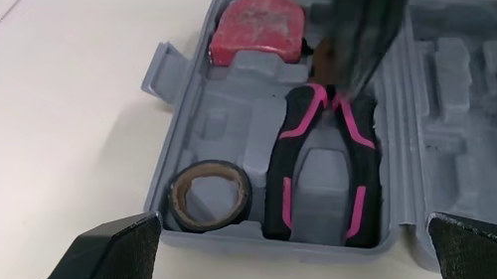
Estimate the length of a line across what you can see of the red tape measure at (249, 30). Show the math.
Real span ≈ 5.8 cm
Opposite edges: (215, 30), (303, 30)
Span in pixels = 303 − 215 = 88 px
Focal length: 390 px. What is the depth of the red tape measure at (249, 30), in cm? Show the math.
Depth = focal length × real span / span in pixels = 390 × 5.8 / 88 = 25.7 cm
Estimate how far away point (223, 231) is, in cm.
18.4
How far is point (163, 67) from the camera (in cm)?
24.5
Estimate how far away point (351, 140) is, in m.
0.206
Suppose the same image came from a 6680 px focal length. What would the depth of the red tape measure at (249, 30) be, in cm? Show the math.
Depth = focal length × real span / span in pixels = 6680 × 5.8 / 88 = 440.3 cm
